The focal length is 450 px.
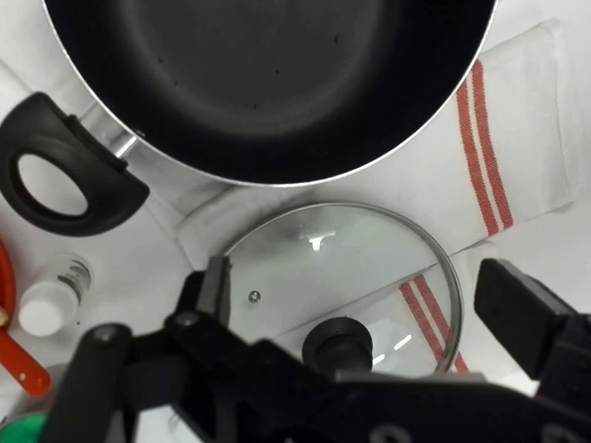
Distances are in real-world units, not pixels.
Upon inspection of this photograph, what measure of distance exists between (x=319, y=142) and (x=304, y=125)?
0.026 m

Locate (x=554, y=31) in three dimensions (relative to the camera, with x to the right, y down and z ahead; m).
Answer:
(0.206, -0.152, 0.376)

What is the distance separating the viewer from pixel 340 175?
26.8 centimetres

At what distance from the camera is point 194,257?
37.2 cm

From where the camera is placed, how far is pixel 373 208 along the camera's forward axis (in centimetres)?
38.9

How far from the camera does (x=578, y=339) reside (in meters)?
0.113

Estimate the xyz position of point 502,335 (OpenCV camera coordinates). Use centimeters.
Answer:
(6.6, 3.6, 14.9)

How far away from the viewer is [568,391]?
0.090 meters

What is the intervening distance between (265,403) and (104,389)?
0.033 metres

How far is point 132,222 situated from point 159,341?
0.886ft

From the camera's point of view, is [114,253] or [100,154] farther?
[114,253]

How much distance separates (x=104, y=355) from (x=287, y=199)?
0.285 m

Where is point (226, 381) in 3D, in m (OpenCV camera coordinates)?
(-0.014, 0.033, 0.092)

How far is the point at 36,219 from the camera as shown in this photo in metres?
0.239

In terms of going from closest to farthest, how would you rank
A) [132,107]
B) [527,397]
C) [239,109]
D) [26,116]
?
[527,397], [26,116], [132,107], [239,109]

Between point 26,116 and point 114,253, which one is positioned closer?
point 26,116

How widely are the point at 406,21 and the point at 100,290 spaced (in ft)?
1.041

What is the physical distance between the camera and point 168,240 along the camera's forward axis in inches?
14.56

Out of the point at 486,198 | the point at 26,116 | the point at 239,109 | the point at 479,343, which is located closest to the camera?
the point at 26,116

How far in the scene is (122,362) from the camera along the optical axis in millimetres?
95

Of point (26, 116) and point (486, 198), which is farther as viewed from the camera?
point (486, 198)

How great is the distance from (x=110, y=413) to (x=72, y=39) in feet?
0.744

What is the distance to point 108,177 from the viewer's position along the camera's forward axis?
245mm
